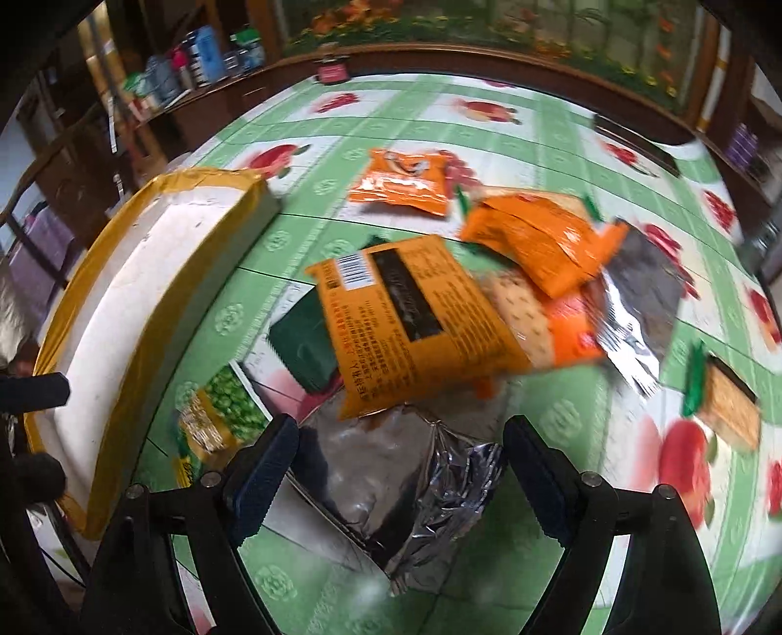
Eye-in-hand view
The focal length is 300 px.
**Find the true width of the barcoded packet at (411, 318). Answer in mm.**
69

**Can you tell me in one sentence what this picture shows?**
It shows an assortment of small snack-style packets on a table with a green and white fruit-patterned cover, with a yellow-edged box beside them and my gripper in front.

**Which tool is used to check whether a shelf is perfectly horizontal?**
A spirit level

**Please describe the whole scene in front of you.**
Orange, silver, green and clear packets are scattered and piled on a table covered with a green and white fruit-patterned cloth. A long white-lined box with yellow edges sits on the left, and the dark fingers of a gripper reach in from the bottom. Behind the table are bottles on a wooden surface and a panel with a plant and flower design.

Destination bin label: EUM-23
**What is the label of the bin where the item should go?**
EUM-23

